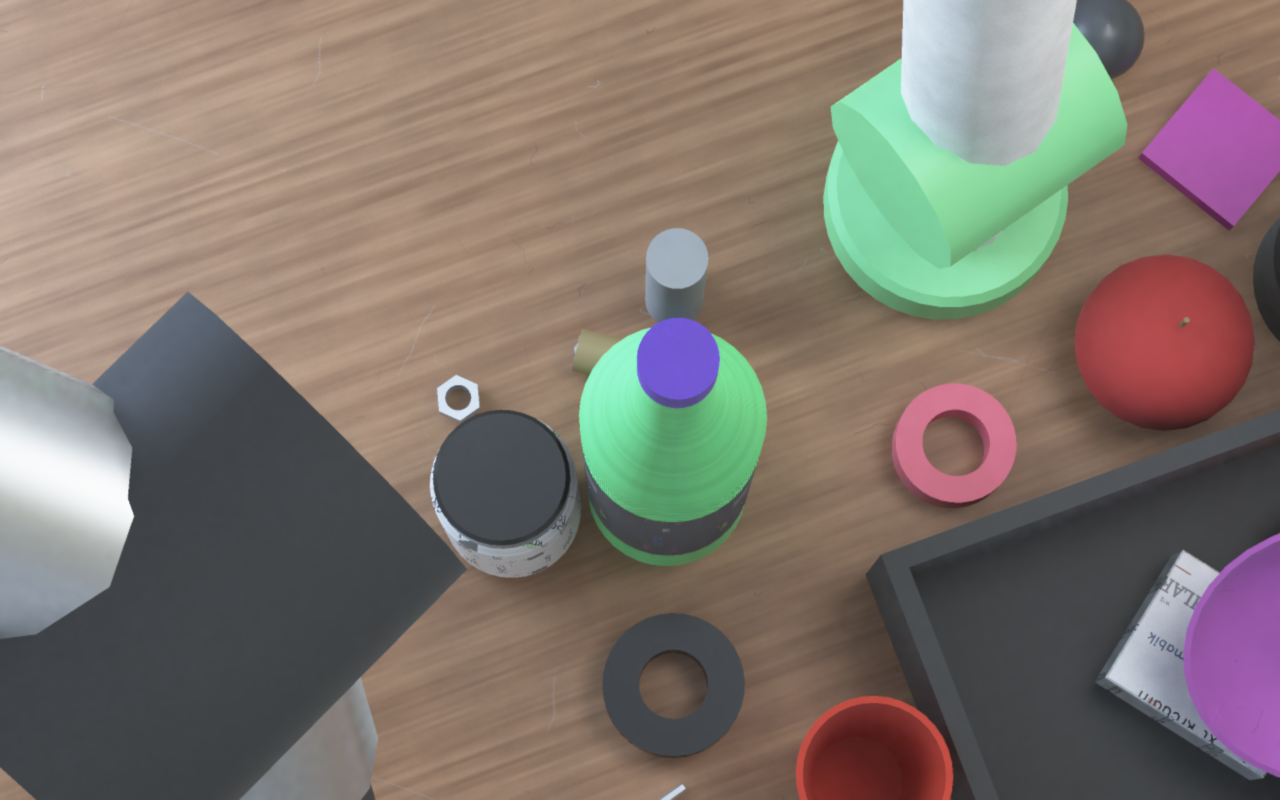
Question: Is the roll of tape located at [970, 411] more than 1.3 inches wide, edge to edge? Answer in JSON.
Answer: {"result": true}

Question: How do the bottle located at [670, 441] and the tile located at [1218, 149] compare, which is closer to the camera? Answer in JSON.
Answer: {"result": "bottle"}

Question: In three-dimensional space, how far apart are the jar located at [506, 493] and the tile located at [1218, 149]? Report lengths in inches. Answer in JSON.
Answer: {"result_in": 15.7}

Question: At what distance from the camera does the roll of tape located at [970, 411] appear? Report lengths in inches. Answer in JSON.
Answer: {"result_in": 46.1}

